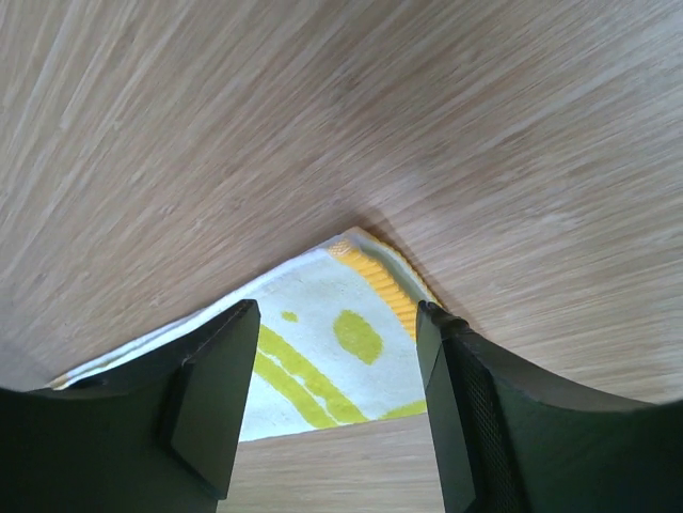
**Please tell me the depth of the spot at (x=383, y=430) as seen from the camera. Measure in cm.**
29.1

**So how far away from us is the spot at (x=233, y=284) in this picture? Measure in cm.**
25.2

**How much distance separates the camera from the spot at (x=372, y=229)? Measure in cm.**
19.3

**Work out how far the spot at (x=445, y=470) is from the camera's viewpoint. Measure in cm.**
10.9

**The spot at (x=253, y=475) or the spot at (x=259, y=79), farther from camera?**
spot at (x=253, y=475)

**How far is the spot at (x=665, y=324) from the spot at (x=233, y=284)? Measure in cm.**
21.5

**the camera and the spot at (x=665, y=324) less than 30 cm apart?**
yes

